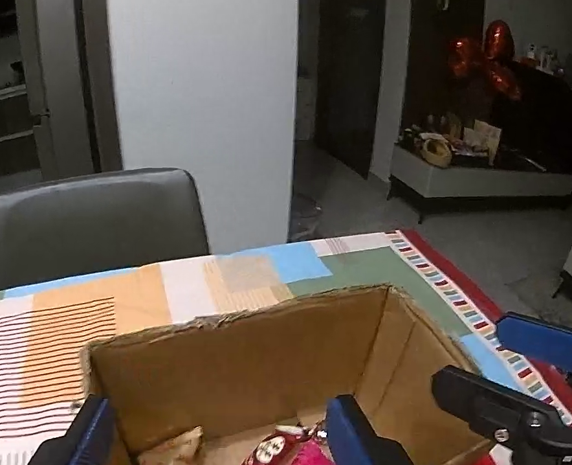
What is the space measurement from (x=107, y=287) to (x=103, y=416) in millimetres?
444

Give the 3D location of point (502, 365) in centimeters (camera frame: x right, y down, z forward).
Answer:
(28.4, 15.3, 43.6)

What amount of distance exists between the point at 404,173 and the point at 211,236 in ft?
4.907

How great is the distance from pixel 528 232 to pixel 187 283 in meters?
2.830

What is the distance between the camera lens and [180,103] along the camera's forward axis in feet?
3.916

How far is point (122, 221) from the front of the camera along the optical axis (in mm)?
587

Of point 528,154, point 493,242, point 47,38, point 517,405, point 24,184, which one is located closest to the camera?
point 517,405

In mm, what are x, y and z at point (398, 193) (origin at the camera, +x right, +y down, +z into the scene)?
(773, -277, 2649)

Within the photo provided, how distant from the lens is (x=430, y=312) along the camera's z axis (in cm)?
51.7

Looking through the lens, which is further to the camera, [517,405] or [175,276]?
[175,276]

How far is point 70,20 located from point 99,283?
998mm

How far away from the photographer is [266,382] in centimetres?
29.8

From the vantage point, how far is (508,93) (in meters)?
2.178

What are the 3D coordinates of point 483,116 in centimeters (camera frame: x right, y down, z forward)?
(142.1, -86.4, 251.7)

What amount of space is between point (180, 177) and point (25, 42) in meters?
1.054

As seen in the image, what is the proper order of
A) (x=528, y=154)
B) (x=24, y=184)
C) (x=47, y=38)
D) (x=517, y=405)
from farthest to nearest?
(x=528, y=154) → (x=24, y=184) → (x=47, y=38) → (x=517, y=405)

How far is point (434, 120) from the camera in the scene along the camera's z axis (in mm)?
2462

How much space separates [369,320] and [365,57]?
9.174 ft

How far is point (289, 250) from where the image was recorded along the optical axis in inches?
24.37

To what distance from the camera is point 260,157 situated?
4.589ft

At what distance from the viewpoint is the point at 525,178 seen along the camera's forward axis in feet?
8.523

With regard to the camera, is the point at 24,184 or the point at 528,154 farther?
the point at 528,154

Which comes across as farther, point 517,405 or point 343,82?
point 343,82
